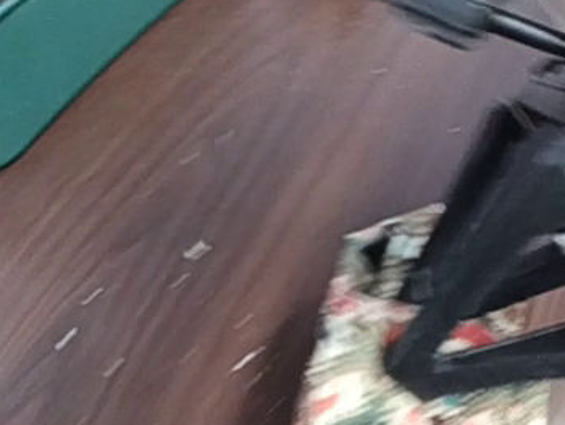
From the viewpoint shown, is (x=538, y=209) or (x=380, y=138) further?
(x=380, y=138)

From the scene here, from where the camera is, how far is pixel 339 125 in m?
0.276

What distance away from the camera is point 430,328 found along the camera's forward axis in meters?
0.130

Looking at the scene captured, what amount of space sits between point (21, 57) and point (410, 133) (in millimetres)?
199

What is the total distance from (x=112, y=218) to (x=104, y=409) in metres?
0.091

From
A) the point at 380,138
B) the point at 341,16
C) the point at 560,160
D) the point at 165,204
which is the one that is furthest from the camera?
the point at 341,16

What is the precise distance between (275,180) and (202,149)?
1.68 inches

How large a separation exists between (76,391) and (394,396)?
0.414 ft

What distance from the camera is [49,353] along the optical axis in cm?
20.4

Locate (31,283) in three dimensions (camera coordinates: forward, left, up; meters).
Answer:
(0.225, 0.113, -0.029)

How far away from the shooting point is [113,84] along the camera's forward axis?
0.306m

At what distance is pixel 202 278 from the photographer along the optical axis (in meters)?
0.222

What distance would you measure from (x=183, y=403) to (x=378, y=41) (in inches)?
9.48

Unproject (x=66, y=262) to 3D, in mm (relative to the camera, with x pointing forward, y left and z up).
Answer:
(231, 97, -20)

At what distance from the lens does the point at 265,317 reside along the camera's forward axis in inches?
8.28

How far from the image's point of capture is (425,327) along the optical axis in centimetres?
13.0

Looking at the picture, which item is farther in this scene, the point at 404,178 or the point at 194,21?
the point at 194,21

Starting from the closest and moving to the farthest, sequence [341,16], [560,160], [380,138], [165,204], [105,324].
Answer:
[560,160]
[105,324]
[165,204]
[380,138]
[341,16]

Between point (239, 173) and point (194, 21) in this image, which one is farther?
point (194, 21)

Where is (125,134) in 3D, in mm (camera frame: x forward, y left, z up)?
(278, 83, 42)

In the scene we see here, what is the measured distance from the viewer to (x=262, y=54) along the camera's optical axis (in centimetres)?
31.7

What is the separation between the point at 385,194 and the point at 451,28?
0.443 ft

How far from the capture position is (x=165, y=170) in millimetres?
261
